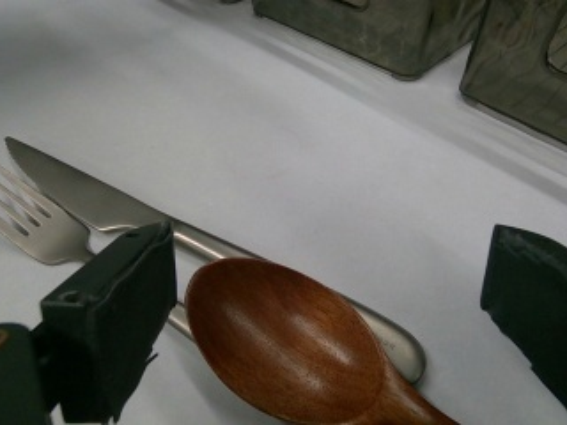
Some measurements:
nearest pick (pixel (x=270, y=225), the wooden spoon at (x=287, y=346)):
the wooden spoon at (x=287, y=346)
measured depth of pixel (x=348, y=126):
20.0 cm
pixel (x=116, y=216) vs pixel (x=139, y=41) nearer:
pixel (x=116, y=216)
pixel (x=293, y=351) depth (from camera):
11.3 cm
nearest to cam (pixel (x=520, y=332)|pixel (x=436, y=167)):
pixel (x=520, y=332)
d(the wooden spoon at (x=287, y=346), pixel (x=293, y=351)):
0.2 cm
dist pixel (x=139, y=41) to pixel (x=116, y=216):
17.5 cm
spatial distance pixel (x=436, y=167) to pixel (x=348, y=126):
5.0 cm
